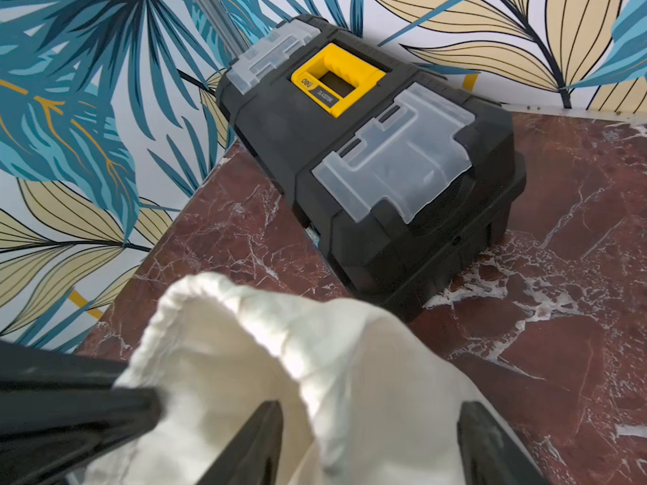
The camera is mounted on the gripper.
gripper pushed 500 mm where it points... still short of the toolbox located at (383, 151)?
no
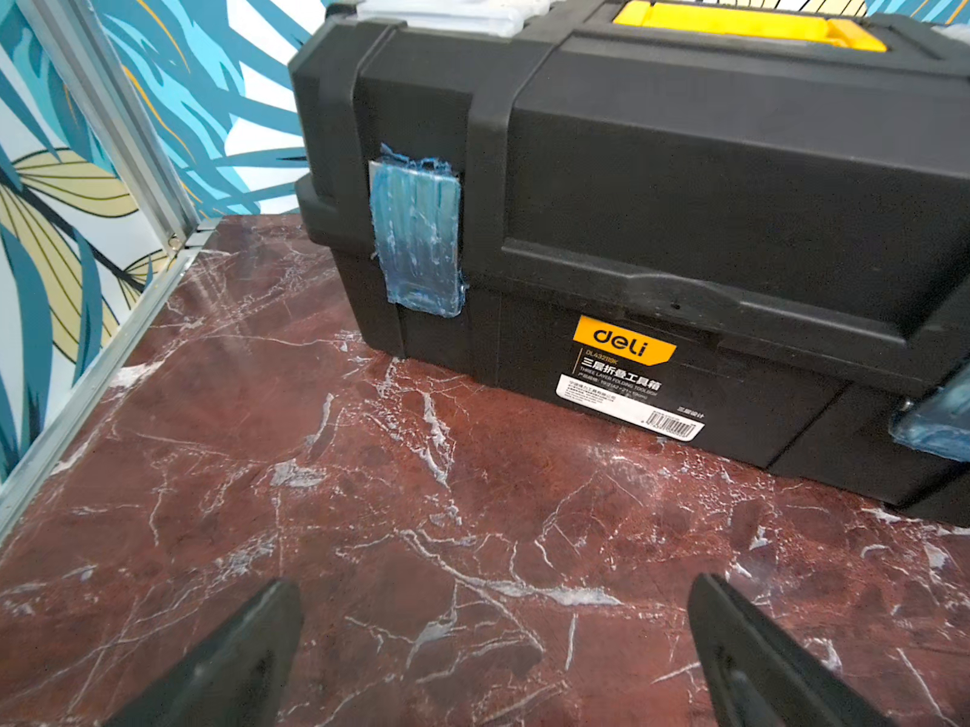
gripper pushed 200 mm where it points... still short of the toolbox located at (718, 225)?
no
